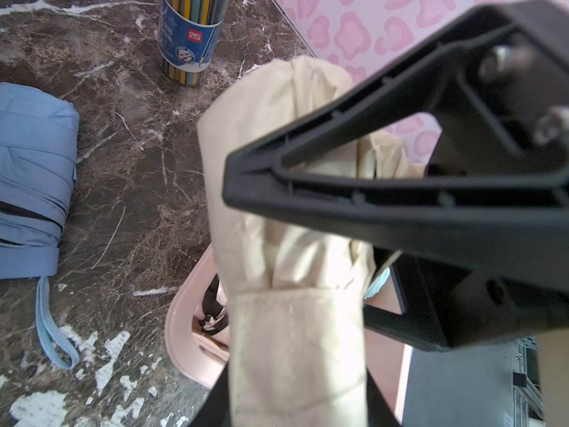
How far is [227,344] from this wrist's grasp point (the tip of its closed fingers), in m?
0.178

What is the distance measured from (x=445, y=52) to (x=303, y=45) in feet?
1.817

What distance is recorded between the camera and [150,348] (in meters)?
0.254

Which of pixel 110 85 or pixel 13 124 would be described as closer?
pixel 13 124

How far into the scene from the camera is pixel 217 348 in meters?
0.240

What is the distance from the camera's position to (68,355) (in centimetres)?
22.5

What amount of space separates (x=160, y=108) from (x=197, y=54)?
81 millimetres

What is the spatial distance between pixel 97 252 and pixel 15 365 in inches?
3.85

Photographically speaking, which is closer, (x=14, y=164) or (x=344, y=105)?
(x=344, y=105)

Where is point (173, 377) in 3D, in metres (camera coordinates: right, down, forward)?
(-0.116, 0.160, 0.256)

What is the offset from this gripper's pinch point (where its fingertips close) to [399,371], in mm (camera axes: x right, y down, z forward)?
(107, 93, 131)

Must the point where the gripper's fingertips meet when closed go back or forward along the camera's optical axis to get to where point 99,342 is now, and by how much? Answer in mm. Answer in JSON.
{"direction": "forward", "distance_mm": 141}

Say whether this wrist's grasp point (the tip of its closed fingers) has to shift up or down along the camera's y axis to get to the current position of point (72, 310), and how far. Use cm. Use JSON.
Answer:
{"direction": "down", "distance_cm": 3.5}

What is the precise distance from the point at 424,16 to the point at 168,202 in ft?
1.905

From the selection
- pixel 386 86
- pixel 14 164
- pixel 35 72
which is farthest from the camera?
pixel 35 72

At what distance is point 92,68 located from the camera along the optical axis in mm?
298

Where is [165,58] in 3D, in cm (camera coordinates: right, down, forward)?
(-15.5, -19.0, 32.1)

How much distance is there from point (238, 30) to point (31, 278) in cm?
44.5

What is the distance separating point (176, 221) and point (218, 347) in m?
0.144

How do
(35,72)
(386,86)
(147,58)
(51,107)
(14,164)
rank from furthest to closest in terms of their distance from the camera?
1. (147,58)
2. (35,72)
3. (51,107)
4. (14,164)
5. (386,86)

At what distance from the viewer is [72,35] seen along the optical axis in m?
0.297

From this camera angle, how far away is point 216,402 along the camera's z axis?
2.57 inches

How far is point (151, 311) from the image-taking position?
26.3cm

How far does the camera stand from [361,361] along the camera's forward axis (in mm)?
60

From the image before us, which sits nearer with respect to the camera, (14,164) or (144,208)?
(14,164)

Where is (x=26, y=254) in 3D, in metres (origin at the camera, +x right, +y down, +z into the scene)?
(-0.214, 0.032, 0.210)

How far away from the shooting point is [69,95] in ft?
0.913
